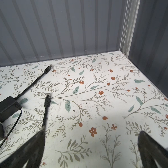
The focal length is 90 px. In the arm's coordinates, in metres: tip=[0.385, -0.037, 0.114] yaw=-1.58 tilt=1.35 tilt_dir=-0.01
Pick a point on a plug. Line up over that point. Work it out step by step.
Plug: at (48, 95)
Going straight down, the gripper lands at: (92, 164)
Gap right in the image ≈ -0.123 m
Gap up in the image ≈ 0.148 m
Image right, in the arm's axes = (cos(yaw), sin(yaw)) = (cos(-1.58), sin(-1.58)) = (-0.009, -1.000)
Image up, in the arm's axes = (-sin(yaw), cos(yaw)) = (1.000, -0.009)
Move = gap right × image right + gap up × image up = -0.123 × (-0.009, -1.000) + 0.148 × (1.000, -0.009) = (0.149, 0.122) m
New position = tip + move = (0.385, -0.037) + (0.149, 0.122) = (0.534, 0.085) m
Length of the move = √(0.149² + 0.122²) = 0.193 m
Lined up already (within 0.02 m)? 0.193 ≥ 0.02, so no
